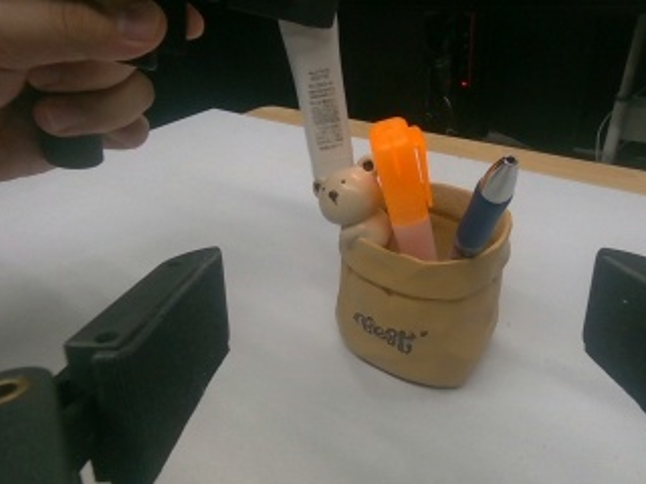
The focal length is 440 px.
<question>Estimate the camera's range to the holder at (422,303).
(A) 128 mm (B) 64 mm (C) 182 mm (D) 91 mm</question>
<answer>C</answer>
<question>How far does the point at (148,392) lie from the point of view of this shot?
(A) 132 mm (B) 68 mm (C) 490 mm (D) 254 mm</question>
<answer>B</answer>
<question>Does the point at (19,63) appear closer to the camera than the point at (420,117) in this picture?
(A) Yes (B) No</question>
<answer>A</answer>
<question>Need the closer of the point at (366,200) and the point at (636,364) to the camera.
(A) the point at (636,364) (B) the point at (366,200)</question>
<answer>A</answer>
<question>how far away is the point at (542,192) from the camera in this shot
(A) 208 mm (B) 69 mm (C) 120 mm (D) 360 mm</question>
<answer>D</answer>
<question>Checking: how far is the point at (632,311) from my camera right now?
(A) 115 mm (B) 69 mm</question>
<answer>B</answer>
